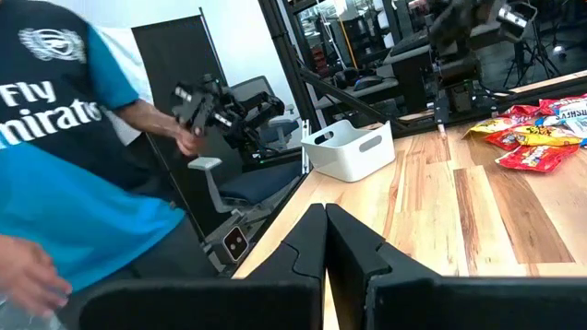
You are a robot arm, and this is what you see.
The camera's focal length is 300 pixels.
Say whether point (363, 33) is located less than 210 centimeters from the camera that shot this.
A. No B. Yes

A.

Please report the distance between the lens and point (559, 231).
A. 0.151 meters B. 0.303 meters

B.

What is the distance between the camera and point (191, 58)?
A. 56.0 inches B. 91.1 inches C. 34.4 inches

B.

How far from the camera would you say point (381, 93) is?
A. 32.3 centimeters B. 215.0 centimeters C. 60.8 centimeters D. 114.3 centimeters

D.

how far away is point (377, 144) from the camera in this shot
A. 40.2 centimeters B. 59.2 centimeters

B.

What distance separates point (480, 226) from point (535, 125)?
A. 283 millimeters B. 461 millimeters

A.

